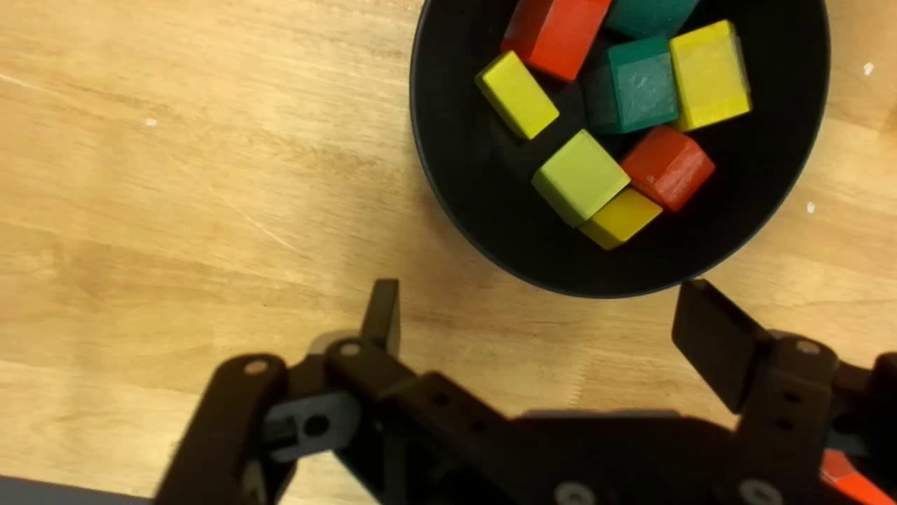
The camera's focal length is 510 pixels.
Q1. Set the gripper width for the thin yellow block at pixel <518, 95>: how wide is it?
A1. 0.022 m

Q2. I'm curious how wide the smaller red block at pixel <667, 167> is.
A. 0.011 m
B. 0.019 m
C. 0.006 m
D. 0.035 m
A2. D

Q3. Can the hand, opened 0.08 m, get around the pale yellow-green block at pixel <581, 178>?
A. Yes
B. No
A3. A

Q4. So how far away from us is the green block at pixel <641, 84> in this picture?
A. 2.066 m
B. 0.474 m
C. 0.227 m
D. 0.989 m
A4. C

